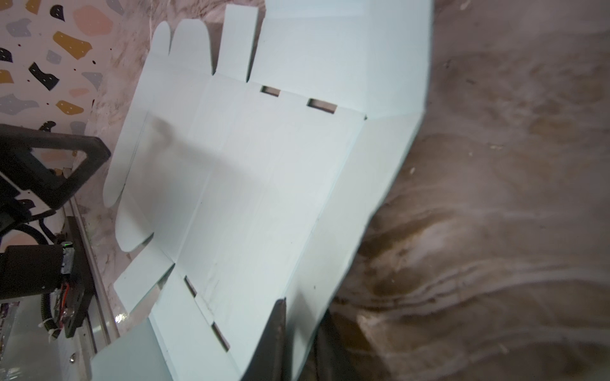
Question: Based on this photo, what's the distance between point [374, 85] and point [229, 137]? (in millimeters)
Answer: 98

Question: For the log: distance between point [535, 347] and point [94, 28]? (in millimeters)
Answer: 756

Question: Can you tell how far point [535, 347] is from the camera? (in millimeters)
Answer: 64

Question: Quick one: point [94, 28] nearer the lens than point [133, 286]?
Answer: nope

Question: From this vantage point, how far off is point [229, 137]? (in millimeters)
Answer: 147

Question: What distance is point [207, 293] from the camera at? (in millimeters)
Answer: 137

